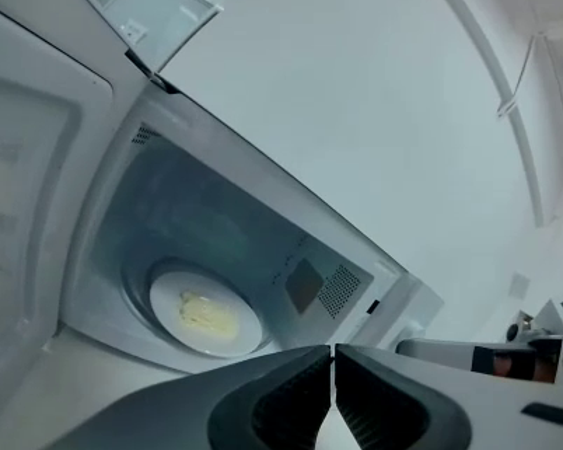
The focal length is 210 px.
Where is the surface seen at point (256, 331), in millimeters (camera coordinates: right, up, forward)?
(-40, -150, 285)

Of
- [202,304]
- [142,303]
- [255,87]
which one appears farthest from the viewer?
[255,87]

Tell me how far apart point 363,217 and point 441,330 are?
96.3 cm

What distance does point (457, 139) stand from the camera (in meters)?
0.64

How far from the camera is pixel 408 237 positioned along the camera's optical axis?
0.71 metres

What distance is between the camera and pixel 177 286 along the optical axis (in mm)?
273

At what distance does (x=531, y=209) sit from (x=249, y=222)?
1.92m

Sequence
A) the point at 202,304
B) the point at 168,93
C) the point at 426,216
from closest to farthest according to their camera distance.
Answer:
the point at 168,93 → the point at 202,304 → the point at 426,216

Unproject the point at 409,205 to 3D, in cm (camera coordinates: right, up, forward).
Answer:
(46.0, 7.9, 67.4)

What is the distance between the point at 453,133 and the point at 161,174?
0.96 meters

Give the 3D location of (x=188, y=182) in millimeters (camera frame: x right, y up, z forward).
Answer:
(-183, 82, 416)

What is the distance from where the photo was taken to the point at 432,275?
2.578 ft

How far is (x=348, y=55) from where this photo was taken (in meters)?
0.52

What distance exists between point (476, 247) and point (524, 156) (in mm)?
704

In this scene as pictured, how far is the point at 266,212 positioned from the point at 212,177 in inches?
5.20

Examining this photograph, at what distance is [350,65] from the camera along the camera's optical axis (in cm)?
52.9

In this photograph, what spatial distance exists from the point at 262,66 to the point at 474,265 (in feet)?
4.37

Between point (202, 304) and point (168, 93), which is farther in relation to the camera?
point (202, 304)

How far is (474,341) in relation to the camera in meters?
1.09

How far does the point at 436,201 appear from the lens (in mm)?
693

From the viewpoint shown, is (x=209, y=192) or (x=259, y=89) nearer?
(x=209, y=192)

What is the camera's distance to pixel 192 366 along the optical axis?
0.21 meters

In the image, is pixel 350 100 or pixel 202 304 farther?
pixel 350 100
